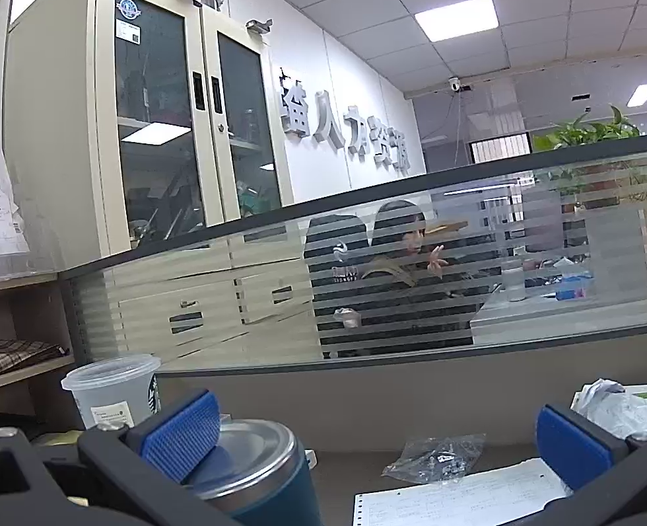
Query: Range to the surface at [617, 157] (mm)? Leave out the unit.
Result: 454
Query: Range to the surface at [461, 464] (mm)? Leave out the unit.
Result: 493
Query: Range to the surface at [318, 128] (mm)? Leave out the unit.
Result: 2825
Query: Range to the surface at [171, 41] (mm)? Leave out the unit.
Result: 1130
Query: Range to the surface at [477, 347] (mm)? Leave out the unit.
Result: 545
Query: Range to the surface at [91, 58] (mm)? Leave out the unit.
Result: 881
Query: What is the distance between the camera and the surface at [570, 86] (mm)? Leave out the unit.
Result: 4268
